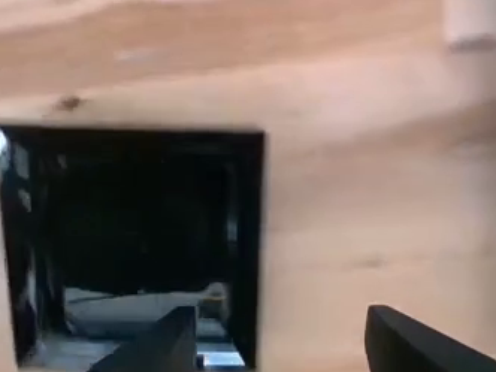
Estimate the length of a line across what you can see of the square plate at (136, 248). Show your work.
Real size ≈ 7.0 cm
Edges: (4, 247), (258, 254)
Size in pixels = √((258 - 4)² + (254 - 247)²) = 254 px
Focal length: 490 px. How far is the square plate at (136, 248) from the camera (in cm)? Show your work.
Depth = focal length × real size / size in pixels = 490 × 7.0 / 254 = 13.5 cm
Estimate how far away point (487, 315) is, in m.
0.141
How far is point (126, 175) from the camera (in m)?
0.129
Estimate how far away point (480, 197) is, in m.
0.133
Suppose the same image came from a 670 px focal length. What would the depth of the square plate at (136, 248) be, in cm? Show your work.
Depth = focal length × real size / size in pixels = 670 × 7.0 / 254 = 18.5 cm
